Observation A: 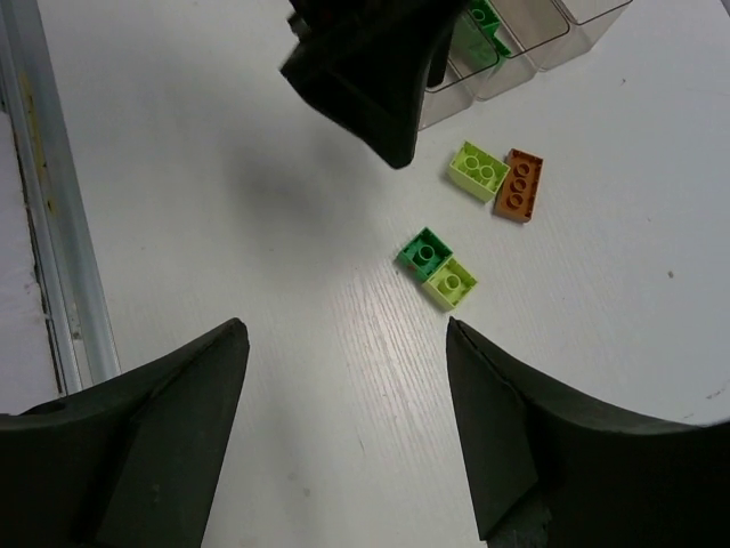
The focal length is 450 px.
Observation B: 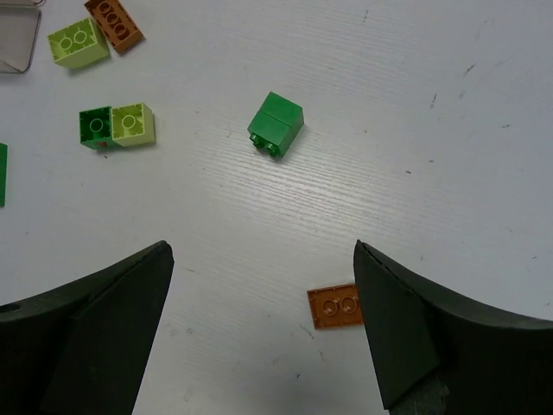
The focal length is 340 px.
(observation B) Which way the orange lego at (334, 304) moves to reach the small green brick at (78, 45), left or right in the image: left.
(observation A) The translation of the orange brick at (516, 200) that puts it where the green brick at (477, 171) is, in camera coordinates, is 0.04 m to the left, 0.02 m up and 0.01 m back.
